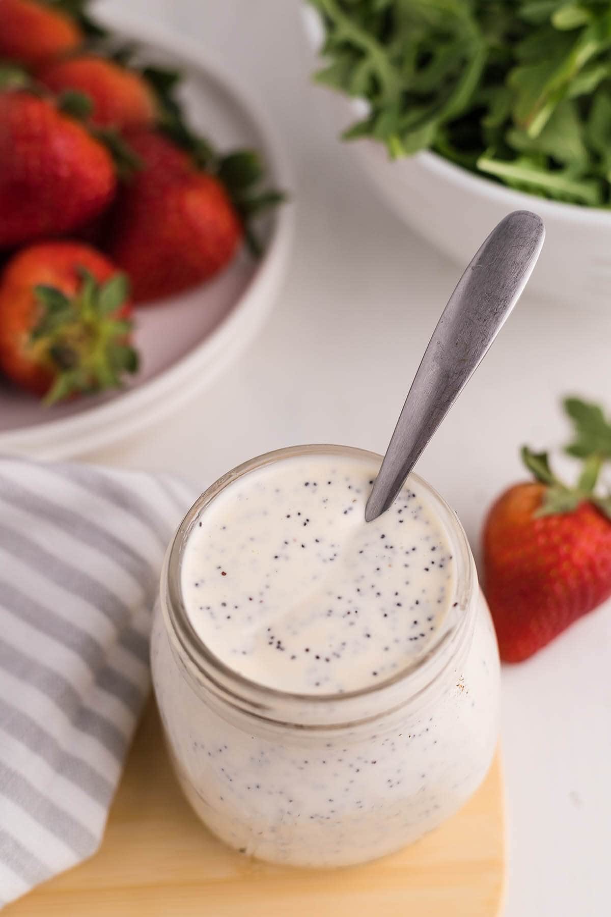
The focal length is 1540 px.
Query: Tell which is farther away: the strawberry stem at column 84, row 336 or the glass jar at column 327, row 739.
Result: strawberry stem
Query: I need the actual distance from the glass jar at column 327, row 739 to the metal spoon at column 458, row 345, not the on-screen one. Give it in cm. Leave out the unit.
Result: 9.1
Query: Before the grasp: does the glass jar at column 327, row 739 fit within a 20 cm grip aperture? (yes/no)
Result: yes
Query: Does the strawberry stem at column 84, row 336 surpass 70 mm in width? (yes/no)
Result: no
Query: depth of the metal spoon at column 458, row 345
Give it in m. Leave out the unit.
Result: 0.340
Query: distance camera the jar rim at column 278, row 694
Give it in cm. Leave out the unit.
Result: 31.2
